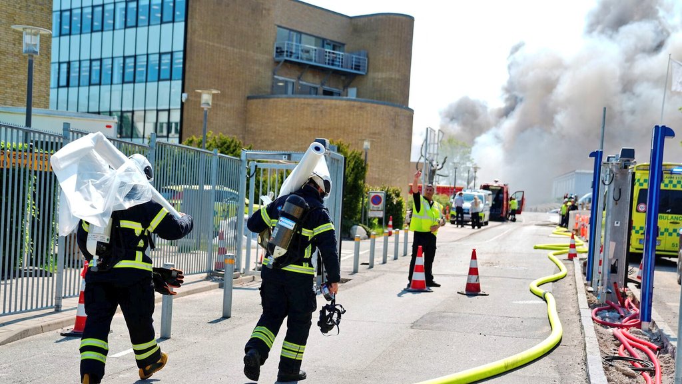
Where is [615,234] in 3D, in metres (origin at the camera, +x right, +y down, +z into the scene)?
(4.09, 0.63, 10.54)

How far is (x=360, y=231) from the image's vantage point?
82.9ft

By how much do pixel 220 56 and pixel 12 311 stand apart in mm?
33556

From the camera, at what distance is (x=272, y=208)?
220 inches

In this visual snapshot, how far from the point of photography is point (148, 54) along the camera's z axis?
39.5 m

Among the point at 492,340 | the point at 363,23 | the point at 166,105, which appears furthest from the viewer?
the point at 363,23

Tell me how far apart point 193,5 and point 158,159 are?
29.5 m

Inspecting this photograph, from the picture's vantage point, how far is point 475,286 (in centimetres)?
1159

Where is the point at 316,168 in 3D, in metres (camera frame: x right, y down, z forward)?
(-0.20, -0.19, 5.77)

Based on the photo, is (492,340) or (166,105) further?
(166,105)

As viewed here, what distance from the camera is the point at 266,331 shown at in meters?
5.41

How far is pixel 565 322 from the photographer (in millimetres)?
9125

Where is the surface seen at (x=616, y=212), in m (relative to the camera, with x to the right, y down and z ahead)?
(4.11, 0.30, 10.55)

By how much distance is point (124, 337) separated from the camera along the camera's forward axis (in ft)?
24.5

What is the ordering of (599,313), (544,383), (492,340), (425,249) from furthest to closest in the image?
(425,249) > (599,313) > (492,340) > (544,383)

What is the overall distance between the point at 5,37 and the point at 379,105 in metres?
22.9

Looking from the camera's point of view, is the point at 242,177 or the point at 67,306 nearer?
the point at 67,306

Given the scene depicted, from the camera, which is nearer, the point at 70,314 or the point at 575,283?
the point at 70,314

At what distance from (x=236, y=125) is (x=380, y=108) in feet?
28.6

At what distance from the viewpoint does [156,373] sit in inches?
235

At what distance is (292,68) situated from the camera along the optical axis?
4531cm

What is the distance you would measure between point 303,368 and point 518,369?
2.00 m

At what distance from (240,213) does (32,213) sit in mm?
4822
